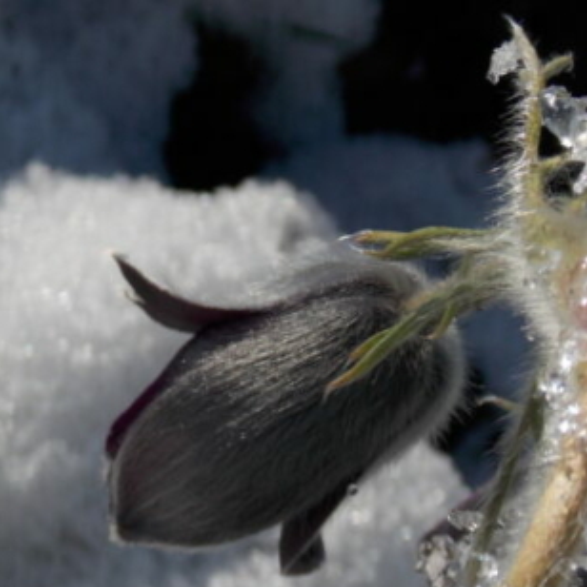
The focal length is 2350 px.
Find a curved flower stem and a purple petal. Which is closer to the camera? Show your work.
Curved flower stem: pixel (563, 504), depth ≈ 19.9 cm
Purple petal: pixel (174, 303), depth ≈ 23.5 cm
Compare the depths: 19.9 < 23.5
Answer: curved flower stem
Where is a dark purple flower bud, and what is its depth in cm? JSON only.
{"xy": [273, 410], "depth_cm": 22.9}
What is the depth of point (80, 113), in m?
0.316
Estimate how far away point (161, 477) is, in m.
0.230
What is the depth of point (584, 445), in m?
0.199
